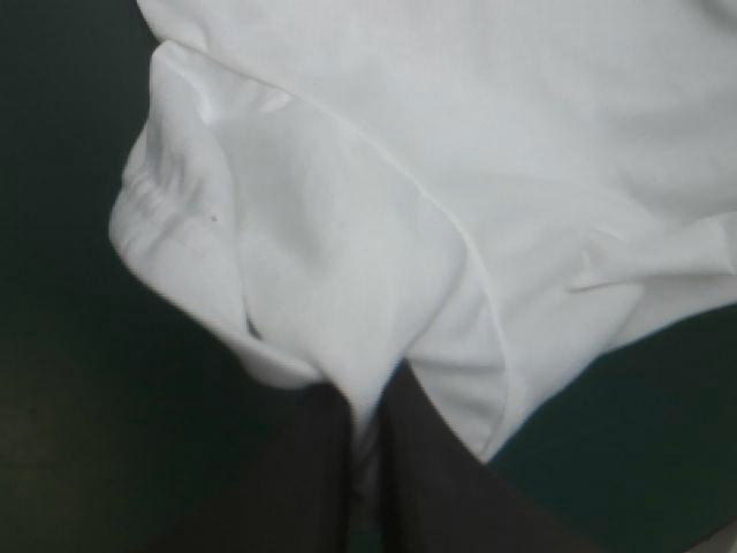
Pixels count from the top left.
Q: How far away does pixel (407, 377) sit from the point where this was shot?
A: 10.5 cm
Q: For pixel (328, 483) and pixel (627, 150), whose distance to the camera is larger?
A: Pixel (627, 150)
Q: what's the real distance pixel (297, 438) to pixel (407, 377)
A: 2.8 cm
Q: Need depth of pixel (318, 506) from the camera.
A: 6.7 cm
Q: Could you estimate how far pixel (297, 438) is from the camera?
A: 8.4 cm
